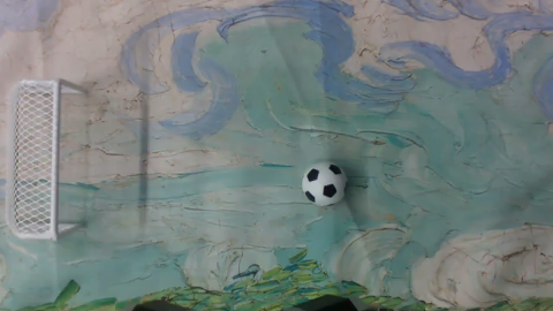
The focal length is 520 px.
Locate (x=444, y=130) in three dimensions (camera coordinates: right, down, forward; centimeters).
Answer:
(13.7, -2.0, 43.5)

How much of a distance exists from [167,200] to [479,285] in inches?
10.42

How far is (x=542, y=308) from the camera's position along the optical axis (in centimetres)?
44.0

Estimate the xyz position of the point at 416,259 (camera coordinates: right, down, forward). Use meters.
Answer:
(0.115, 0.086, 0.434)

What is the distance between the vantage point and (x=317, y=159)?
428 mm

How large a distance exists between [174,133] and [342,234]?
0.528ft

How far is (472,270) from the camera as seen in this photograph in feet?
1.430

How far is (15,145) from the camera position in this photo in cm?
41.1

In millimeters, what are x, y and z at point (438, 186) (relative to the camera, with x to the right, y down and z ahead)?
(133, 25, 435)

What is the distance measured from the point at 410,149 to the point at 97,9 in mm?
279

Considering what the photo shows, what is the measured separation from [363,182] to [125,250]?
202mm

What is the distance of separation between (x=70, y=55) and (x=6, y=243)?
0.160 metres

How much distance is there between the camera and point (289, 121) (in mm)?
427

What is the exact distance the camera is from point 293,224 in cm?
42.7

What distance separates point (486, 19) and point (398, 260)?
21.1cm

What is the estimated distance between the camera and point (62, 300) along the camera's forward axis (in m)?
0.414

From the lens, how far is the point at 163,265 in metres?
0.420

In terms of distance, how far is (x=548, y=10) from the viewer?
1.447ft
